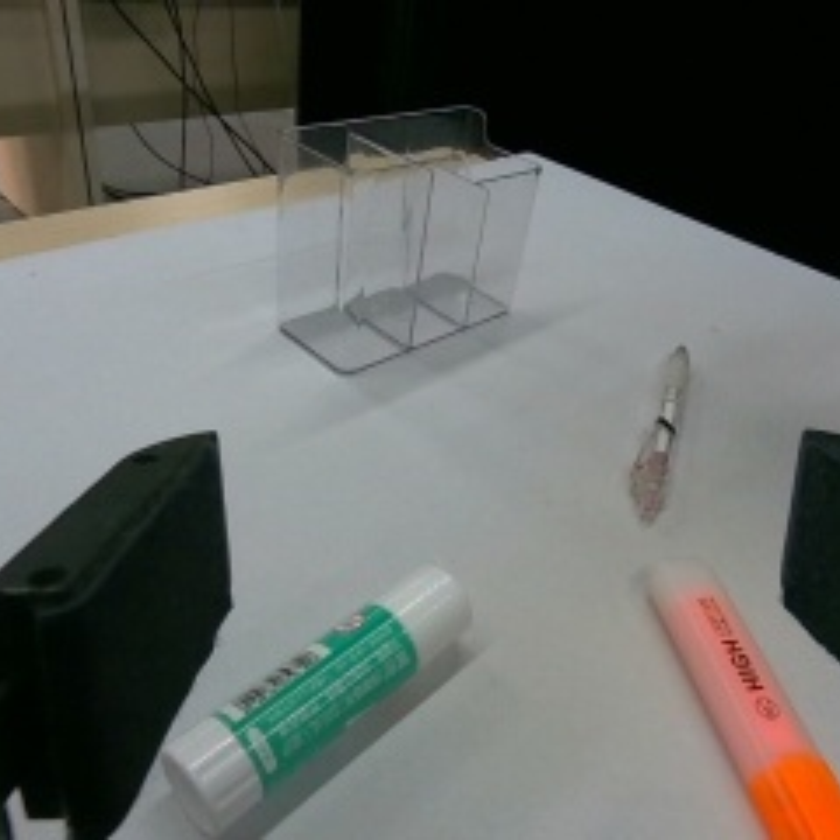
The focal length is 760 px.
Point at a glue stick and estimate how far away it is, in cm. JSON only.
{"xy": [250, 743], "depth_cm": 19.1}
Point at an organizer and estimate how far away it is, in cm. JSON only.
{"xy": [404, 197], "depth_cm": 34.3}
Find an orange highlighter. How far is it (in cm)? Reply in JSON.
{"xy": [796, 792], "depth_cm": 21.0}
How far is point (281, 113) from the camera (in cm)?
186.2
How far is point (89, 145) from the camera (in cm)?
162.0
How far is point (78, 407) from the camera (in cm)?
32.4
